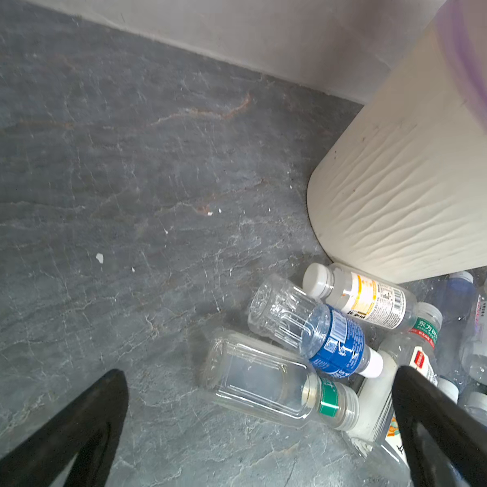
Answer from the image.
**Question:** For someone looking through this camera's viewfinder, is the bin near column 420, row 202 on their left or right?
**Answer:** right

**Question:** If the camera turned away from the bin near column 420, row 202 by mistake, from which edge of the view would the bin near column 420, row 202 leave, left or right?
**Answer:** right

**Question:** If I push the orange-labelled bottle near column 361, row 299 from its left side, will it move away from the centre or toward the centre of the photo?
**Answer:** away from the centre

